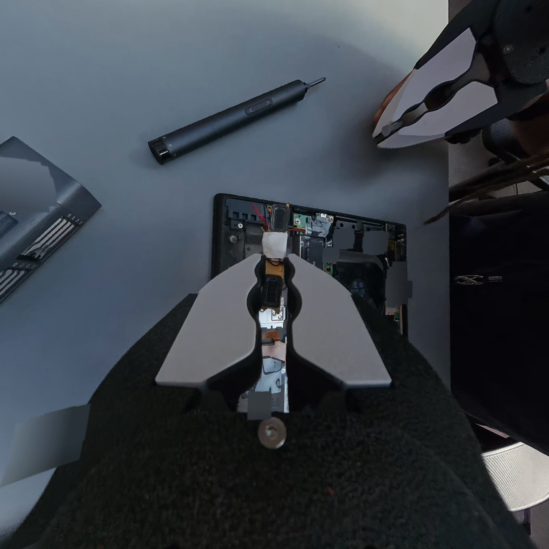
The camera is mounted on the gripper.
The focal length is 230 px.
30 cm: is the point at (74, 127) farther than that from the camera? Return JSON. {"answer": false}
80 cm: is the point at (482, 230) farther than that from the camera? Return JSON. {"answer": false}
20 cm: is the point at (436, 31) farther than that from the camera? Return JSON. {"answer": true}
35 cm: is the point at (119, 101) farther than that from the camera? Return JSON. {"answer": false}
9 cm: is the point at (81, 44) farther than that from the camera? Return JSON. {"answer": true}
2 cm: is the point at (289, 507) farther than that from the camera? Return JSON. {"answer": true}
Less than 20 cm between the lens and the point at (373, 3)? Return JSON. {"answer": false}
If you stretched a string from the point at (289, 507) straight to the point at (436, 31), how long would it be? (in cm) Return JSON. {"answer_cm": 53.2}
